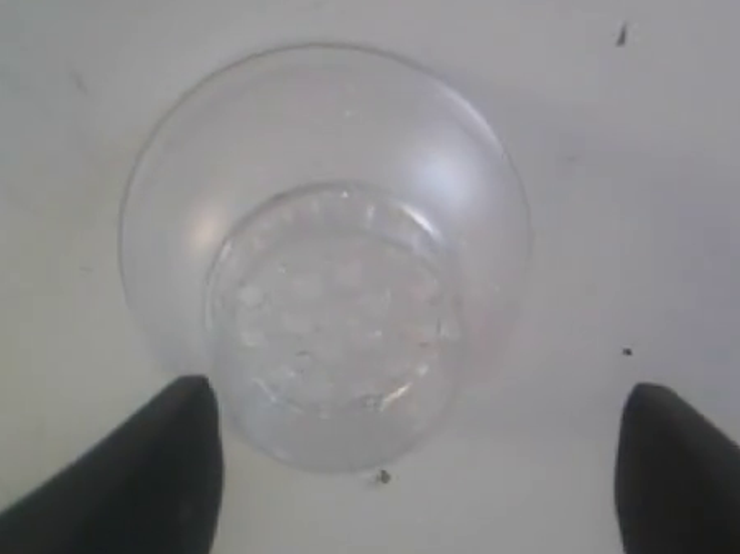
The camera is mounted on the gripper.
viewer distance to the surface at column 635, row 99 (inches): 7
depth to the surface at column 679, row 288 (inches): 8
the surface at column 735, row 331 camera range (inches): 8
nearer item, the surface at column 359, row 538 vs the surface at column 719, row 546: surface at column 719, row 546
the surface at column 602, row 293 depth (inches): 8
